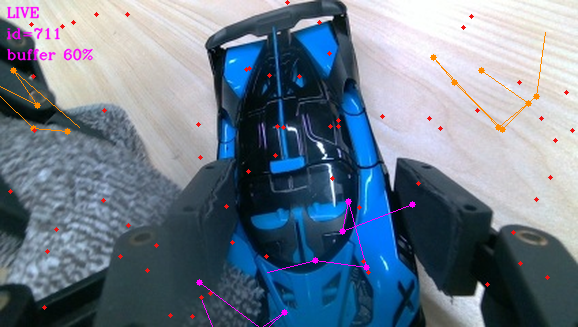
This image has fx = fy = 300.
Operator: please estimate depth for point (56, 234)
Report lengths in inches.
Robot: 3.4 inches
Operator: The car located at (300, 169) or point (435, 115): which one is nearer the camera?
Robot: the car located at (300, 169)
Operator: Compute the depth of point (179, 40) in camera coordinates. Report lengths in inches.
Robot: 8.1 inches
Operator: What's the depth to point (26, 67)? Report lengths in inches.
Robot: 4.5 inches
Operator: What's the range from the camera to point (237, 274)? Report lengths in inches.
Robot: 3.3 inches
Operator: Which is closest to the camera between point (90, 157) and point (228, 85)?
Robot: point (90, 157)
